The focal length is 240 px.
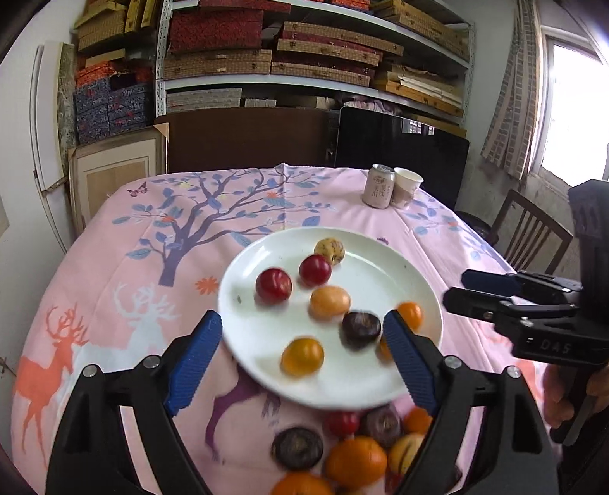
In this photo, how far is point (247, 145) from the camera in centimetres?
109.9

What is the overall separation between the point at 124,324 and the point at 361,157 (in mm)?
1238

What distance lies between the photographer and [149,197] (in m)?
0.465

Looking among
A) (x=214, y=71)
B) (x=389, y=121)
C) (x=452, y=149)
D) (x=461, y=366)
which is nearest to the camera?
(x=461, y=366)

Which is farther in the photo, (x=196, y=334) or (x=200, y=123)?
(x=200, y=123)

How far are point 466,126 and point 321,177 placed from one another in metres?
1.491

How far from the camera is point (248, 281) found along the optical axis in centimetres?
28.0

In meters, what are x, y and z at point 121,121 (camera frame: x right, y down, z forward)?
(-1.004, -0.700, 0.878)

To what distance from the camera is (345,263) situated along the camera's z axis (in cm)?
33.8

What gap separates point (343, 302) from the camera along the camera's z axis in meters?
0.250

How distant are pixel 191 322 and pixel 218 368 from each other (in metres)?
0.066

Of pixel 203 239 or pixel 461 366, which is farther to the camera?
pixel 203 239

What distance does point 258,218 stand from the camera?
43.6 cm

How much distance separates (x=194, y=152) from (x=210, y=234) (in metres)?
0.898

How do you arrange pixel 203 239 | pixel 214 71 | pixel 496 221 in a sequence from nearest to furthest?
pixel 203 239 → pixel 496 221 → pixel 214 71

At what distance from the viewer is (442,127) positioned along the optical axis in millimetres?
1213

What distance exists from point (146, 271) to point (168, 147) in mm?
991

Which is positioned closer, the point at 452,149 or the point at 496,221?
the point at 496,221

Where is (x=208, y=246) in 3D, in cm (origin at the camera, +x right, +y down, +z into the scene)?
(-14.8, -0.2, 34.7)

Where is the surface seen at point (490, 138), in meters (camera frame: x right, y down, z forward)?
(1.215, -0.713, 1.077)

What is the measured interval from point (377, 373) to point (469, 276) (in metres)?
0.129

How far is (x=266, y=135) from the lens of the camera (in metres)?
1.097

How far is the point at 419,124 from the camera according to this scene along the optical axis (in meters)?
1.139
